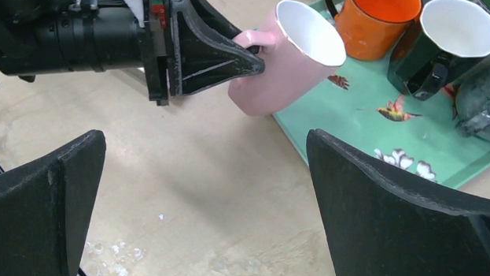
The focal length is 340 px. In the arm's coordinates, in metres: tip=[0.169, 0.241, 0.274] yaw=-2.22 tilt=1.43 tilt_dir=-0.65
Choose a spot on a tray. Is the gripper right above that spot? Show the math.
Tray: pixel (417, 143)
Spot straight below the gripper: (212, 236)
Gap right in the image: about 0.257 m
Gap up in the image: about 0.106 m
Image right, in the arm's axes = (cos(yaw), sin(yaw)) = (cos(-2.22), sin(-2.22)) = (-0.605, -0.797)
Image up, in the arm's axes = (-sin(yaw), cos(yaw)) = (0.797, -0.605)
Move = gap right * image right + gap up * image up = 0.257 * (-0.605, -0.797) + 0.106 * (0.797, -0.605) = (-0.071, -0.269) m
New position = tip + move = (0.169, 0.241) + (-0.071, -0.269) = (0.098, -0.028) m
Distance to move = sqrt((-0.071)^2 + (-0.269)^2) = 0.278 m
Lined up (within 0.02 m)? 0.278 >= 0.02, so no
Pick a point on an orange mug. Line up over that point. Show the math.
Orange mug: pixel (382, 5)
Spot straight below the gripper: (212, 236)
Gap right in the image: about 0.235 m
Gap up in the image: about 0.285 m
Image right, in the arm's axes = (cos(yaw), sin(yaw)) = (cos(-2.22), sin(-2.22)) = (-0.605, -0.797)
Image up, in the arm's axes = (-sin(yaw), cos(yaw)) = (0.797, -0.605)
Move = gap right * image right + gap up * image up = 0.235 * (-0.605, -0.797) + 0.285 * (0.797, -0.605) = (0.085, -0.360) m
New position = tip + move = (0.169, 0.241) + (0.085, -0.360) = (0.254, -0.119) m
Distance to move = sqrt(0.085^2 + (-0.360)^2) = 0.370 m
Lined up before moving (within 0.02 m)? 0.370 >= 0.02, so no
